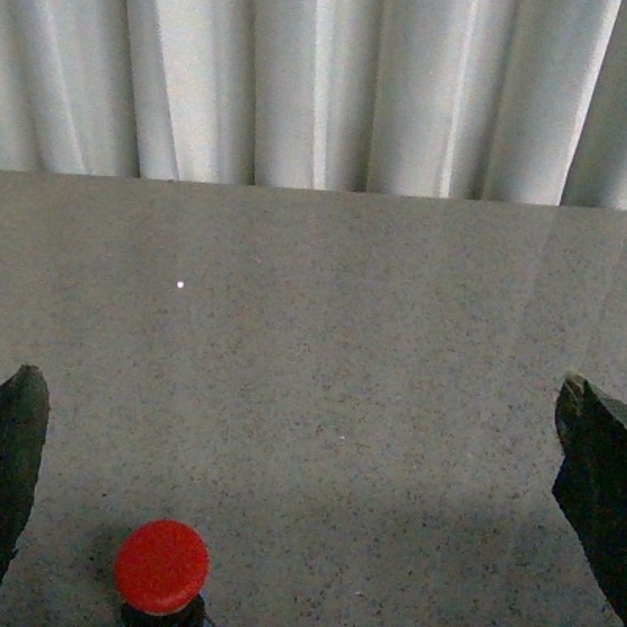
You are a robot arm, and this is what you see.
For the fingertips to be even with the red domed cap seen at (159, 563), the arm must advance 7.9cm.
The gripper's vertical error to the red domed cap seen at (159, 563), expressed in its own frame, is 16.3cm down.
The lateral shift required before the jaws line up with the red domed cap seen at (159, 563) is 4.1cm left.
